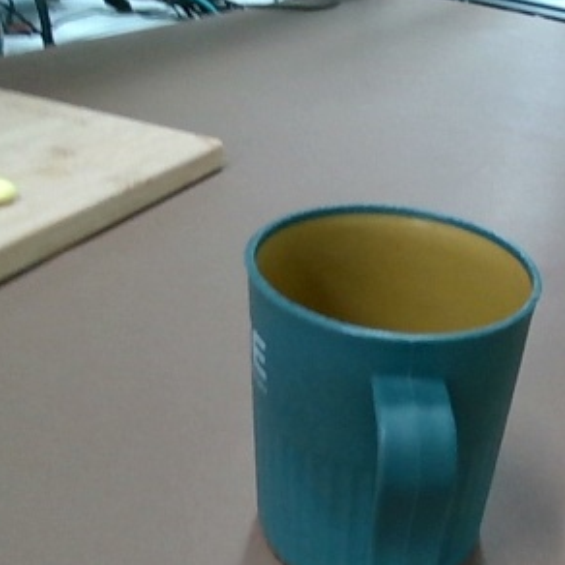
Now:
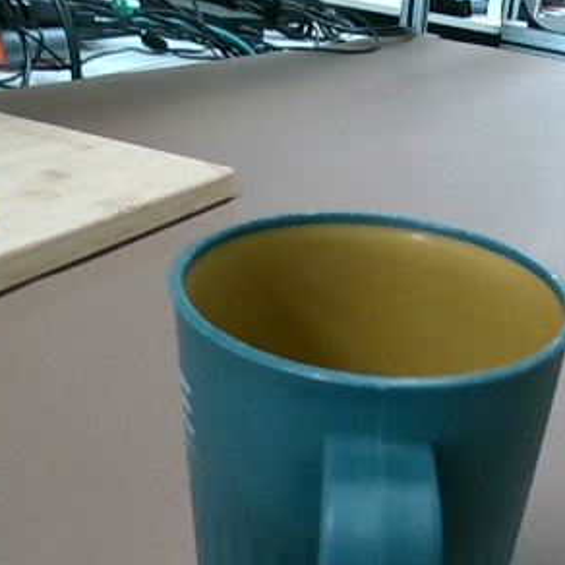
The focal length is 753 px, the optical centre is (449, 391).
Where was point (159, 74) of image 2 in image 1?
[130, 39]
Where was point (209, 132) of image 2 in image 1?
[189, 100]
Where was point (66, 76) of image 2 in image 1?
[38, 42]
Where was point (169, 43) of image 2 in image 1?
[132, 3]
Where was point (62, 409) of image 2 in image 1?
[113, 365]
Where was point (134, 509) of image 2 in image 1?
[189, 444]
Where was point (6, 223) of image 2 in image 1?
[30, 201]
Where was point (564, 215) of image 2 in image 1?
[525, 178]
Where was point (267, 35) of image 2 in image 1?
out of view
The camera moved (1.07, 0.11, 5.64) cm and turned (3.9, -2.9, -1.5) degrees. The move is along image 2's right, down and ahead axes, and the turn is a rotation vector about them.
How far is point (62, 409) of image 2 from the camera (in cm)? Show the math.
Match in image 1: (113, 365)
Lens distortion: small
With the camera's turn undone = (113, 365) rotated by (-3.9, 2.9, 1.5) degrees = (158, 408)
Shift in x = 158 - 62 = 96 px
Pixels from centre = 158 - 449 = -291 px
Depth = (focal length · move right - pixels from centre · move ahead) / shift = (753 · 1.07 - (-291) · 5.64) / 96 = (805.71 - (-1641.24)) / 96 = 2446.95 / 96 = 25.5 cm
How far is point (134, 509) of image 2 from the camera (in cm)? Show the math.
Match in image 1: (189, 444)
Lens distortion: small
With the camera's turn undone = (189, 444) rotated by (-3.9, 2.9, 1.5) degrees = (227, 488)
Shift in x = 227 - 134 = 93 px
Pixels from centre = 227 - 449 = -222 px
Depth = (focal length · move right - pixels from centre · move ahead) / shift = (753 · 1.07 - (-222) · 5.64) / 93 = (805.71 - (-1252.08)) / 93 = 2057.79 / 93 = 22.1 cm
